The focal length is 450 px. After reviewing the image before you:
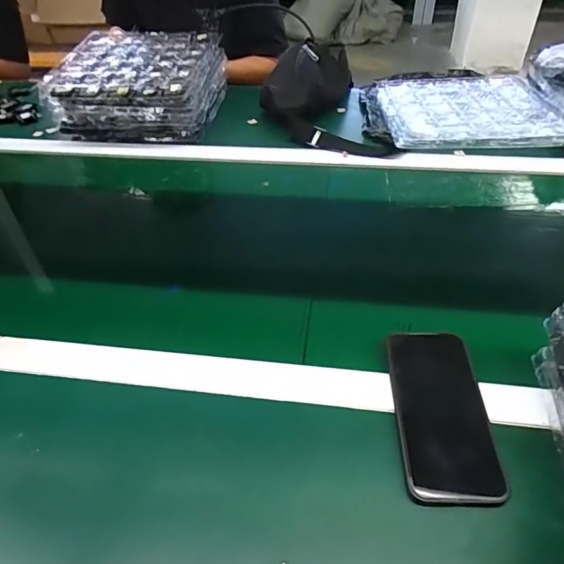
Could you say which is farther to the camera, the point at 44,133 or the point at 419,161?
the point at 44,133

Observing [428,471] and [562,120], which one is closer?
[428,471]

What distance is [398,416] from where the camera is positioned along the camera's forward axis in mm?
402

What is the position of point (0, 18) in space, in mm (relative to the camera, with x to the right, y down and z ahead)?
(-636, -596, 1019)

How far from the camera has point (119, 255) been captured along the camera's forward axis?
116.8 cm

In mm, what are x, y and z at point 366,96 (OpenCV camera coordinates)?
(176, -384, 934)

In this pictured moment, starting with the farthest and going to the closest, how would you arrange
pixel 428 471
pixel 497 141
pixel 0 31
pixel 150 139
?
pixel 0 31
pixel 150 139
pixel 497 141
pixel 428 471

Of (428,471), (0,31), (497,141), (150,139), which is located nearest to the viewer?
(428,471)

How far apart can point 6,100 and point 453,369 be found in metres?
0.986

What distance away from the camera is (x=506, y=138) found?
0.684 m

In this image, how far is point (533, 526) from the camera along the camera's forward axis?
34.1 cm

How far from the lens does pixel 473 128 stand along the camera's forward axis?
2.299ft

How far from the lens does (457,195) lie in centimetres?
77.5

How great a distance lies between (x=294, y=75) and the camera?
2.579 ft

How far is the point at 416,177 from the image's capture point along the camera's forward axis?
76.6 centimetres

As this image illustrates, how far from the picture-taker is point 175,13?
3.628 ft

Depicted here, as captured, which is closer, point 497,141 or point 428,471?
point 428,471

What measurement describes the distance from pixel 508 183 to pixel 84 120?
0.758 m

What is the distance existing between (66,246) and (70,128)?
30.9cm

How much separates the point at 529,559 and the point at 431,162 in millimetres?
586

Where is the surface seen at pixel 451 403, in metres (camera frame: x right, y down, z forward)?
(0.149, 0.107, 0.397)

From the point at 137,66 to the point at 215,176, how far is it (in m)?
0.234

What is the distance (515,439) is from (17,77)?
1225 millimetres
